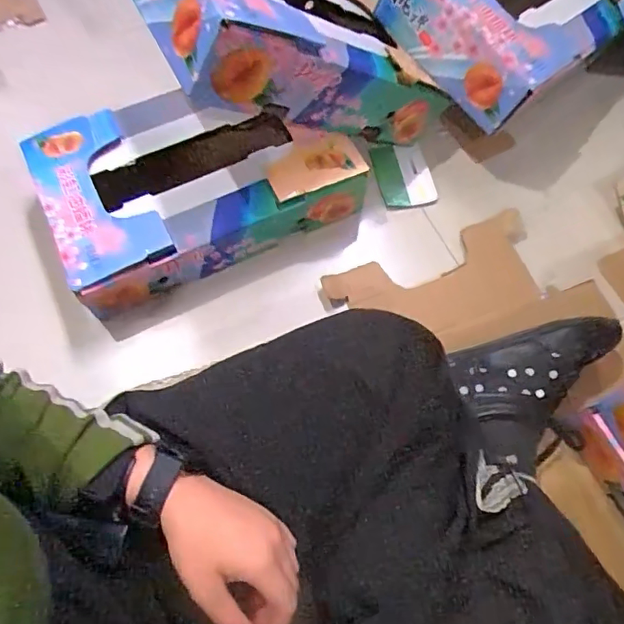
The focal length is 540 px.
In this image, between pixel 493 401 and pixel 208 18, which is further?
pixel 493 401

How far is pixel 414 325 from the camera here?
53.1 centimetres

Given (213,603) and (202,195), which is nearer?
(213,603)

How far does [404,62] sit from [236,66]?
27.4 centimetres

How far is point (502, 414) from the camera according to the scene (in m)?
0.606

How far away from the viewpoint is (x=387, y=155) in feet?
2.682

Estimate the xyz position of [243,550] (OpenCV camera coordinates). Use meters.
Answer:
(-0.053, 0.185, 0.415)

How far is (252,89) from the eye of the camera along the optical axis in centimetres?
59.5

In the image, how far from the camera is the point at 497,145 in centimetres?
85.6

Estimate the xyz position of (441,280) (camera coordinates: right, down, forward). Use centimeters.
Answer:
(17.7, -4.3, 73.3)

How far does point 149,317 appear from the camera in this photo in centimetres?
71.1

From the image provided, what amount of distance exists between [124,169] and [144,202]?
0.061m

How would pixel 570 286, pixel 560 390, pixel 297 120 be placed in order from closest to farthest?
pixel 560 390, pixel 297 120, pixel 570 286

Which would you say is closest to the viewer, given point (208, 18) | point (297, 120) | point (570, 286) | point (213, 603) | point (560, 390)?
point (213, 603)

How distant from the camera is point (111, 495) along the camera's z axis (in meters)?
0.409

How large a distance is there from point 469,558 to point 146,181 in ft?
1.912

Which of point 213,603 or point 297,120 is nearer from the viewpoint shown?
point 213,603

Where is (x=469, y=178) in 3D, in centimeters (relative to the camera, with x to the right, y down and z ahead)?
(24.7, -20.9, 84.3)

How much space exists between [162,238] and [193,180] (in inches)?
3.79

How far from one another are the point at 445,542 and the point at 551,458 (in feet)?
0.692

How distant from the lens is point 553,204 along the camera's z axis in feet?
2.845

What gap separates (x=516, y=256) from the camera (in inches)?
29.37
